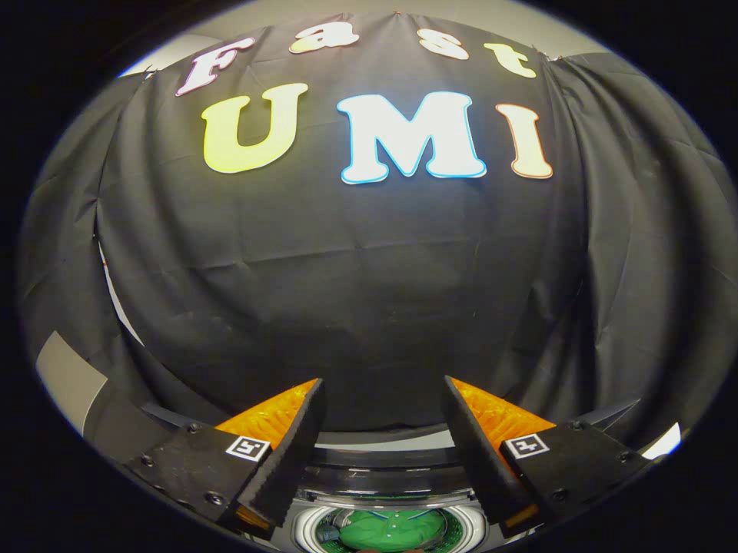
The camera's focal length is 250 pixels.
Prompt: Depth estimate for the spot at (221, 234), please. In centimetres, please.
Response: Depth: 61.0 cm.

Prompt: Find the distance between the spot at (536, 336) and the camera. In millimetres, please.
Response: About 753 mm.

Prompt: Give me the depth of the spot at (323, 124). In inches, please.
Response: 21.5 in from the camera.

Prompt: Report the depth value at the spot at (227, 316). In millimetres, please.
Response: That's 685 mm.

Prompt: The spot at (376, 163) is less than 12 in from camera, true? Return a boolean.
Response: False

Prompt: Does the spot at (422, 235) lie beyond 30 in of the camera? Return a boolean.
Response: False

